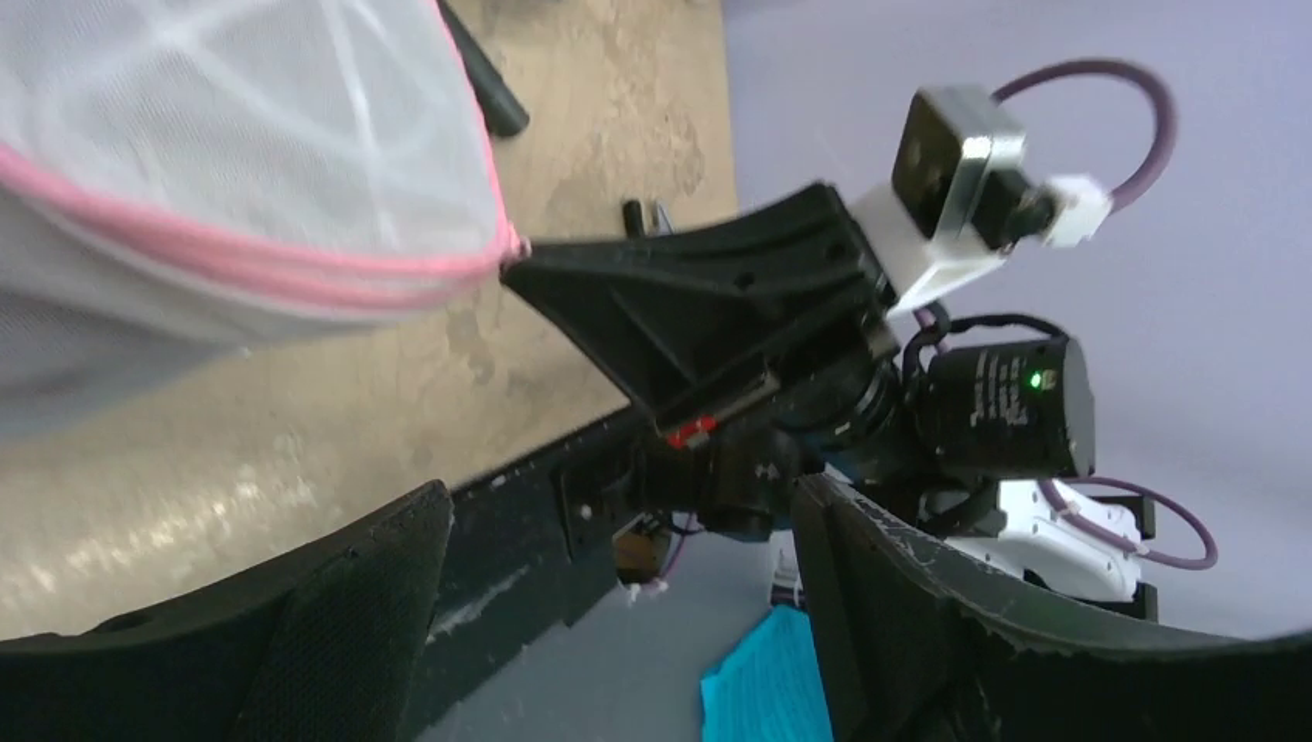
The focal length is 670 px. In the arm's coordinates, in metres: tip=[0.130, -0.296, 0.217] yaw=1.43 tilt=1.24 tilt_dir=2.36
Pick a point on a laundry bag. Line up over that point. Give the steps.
Laundry bag: at (252, 192)
Where the gripper would land: (167, 447)
Offset right in the image ~ -0.049 m, after correcting for the viewing angle (in raw pixels, the point is right of the landing spot)
Offset up in the image ~ 0.063 m
Image right, in the arm's axes = (cos(yaw), sin(yaw)) = (cos(1.43), sin(1.43)) = (0.140, 0.990)
Image up, in the arm's axes = (-sin(yaw), cos(yaw)) = (-0.990, 0.140)
Move = offset right * image right + offset up * image up = -0.049 * (0.140, 0.990) + 0.063 * (-0.990, 0.140) = (-0.069, -0.040) m
Target = tip + move = (0.130, -0.296) + (-0.069, -0.040) = (0.061, -0.336) m
Distance to move = sqrt((-0.069)**2 + (-0.040)**2) = 0.080 m
Lined up to begin with (within 0.02 m)? 0.080 >= 0.02, so no
